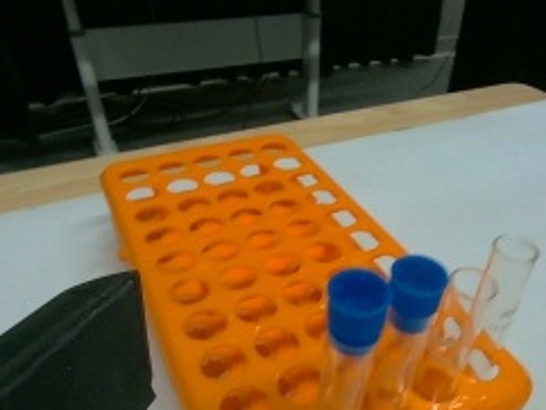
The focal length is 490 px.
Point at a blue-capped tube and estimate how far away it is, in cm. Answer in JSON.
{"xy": [361, 297], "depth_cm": 12.6}
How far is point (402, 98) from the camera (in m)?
2.20
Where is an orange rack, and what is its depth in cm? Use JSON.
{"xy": [241, 225], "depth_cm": 26.1}
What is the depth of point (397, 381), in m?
0.16
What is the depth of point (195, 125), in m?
1.86
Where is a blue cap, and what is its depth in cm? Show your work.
Pixel: (420, 277)
Endpoints: (419, 257), (419, 329)
Size in the image = 329 - 257 = 72 px
True size ≈ 2.1 cm
Depth = focal length · true size / size in the image = 490 · 2.1 / 72 = 14.3 cm
